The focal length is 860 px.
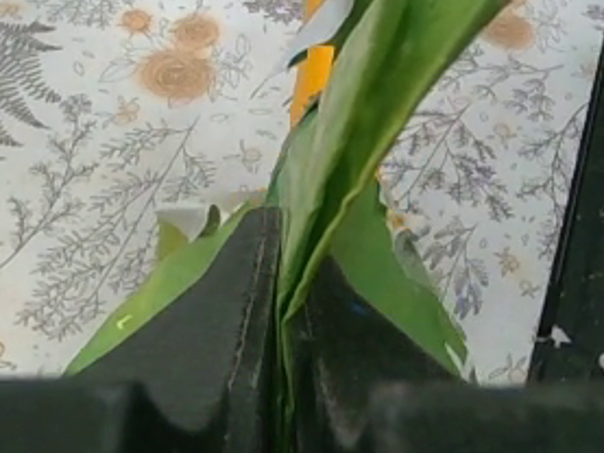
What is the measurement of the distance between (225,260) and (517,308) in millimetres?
330

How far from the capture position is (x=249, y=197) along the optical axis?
1.479ft

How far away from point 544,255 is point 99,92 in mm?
261

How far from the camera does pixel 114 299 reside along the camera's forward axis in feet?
1.327

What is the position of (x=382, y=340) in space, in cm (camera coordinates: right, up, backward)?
(0.8, -1.2, -9.0)

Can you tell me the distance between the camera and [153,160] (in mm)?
459

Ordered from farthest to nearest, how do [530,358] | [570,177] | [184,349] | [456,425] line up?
[570,177] > [530,358] > [184,349] > [456,425]

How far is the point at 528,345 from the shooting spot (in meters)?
0.412

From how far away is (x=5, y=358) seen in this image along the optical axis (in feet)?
1.249

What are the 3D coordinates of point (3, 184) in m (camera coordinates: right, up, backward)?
(-0.154, 0.022, -0.439)

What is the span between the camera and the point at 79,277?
1.343ft

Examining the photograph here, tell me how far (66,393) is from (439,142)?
46.7 cm

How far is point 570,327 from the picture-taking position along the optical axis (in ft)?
1.394

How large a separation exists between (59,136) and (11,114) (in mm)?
33

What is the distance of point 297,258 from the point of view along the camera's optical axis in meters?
0.102

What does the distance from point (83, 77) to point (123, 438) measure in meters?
0.485

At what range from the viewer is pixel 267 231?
0.426 ft

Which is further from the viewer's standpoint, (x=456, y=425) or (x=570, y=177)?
(x=570, y=177)

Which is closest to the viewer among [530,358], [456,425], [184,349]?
[456,425]

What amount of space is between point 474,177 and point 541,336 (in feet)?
0.324

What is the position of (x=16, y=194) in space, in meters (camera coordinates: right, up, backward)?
(-0.146, 0.017, -0.435)
